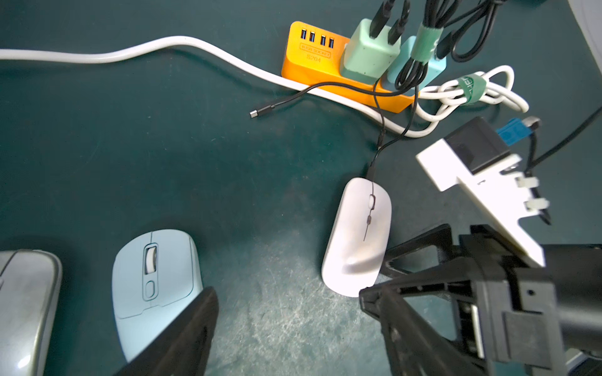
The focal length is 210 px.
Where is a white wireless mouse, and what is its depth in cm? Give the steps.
Pixel: (358, 234)
Endpoints: (332, 230), (386, 246)
Span in pixels = sqrt((386 - 332)^2 + (246 - 230)^2) = 56 px
True span: about 5.5 cm
Distance = focal length * true span / span in pixels = 210 * 5.5 / 56 = 20.6 cm
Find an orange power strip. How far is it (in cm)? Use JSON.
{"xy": [313, 69], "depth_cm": 21.6}
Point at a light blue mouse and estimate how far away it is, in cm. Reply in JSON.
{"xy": [152, 283], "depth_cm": 15.3}
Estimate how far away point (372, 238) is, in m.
0.204
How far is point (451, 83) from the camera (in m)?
0.275
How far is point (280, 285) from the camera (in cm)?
20.0
